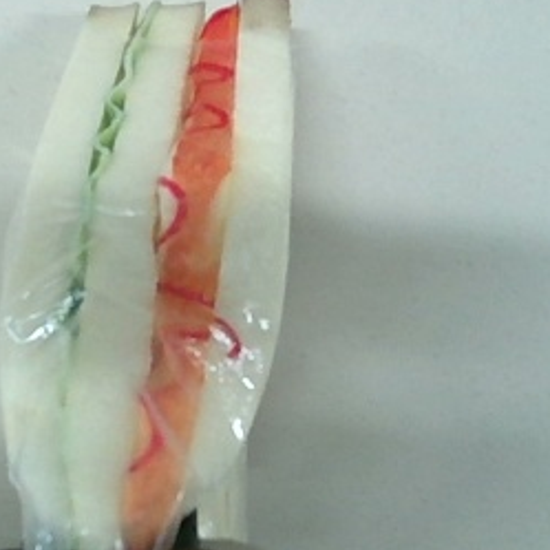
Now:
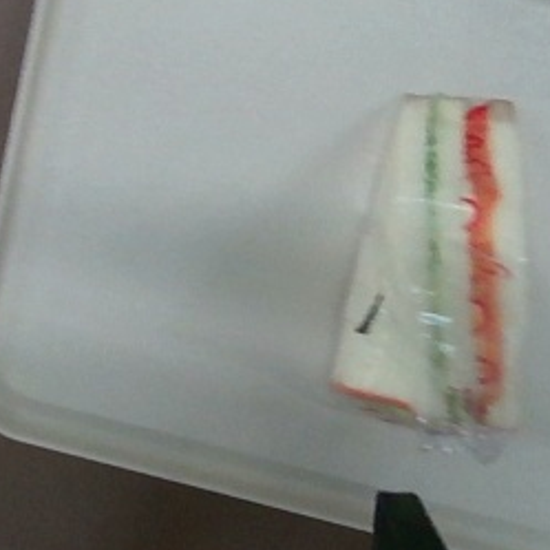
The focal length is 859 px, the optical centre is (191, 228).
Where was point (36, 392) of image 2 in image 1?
out of view
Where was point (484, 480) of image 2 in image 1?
out of view
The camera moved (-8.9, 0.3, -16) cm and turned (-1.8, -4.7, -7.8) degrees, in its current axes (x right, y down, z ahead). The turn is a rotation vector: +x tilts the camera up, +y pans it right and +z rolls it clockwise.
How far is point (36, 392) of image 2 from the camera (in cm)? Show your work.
Same point in image 1: out of view, so can't triangulate
Depth by eye ≈ 41.9 cm
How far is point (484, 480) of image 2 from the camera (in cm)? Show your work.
Same point in image 1: out of view, so can't triangulate
Depth by eye ≈ 41.5 cm
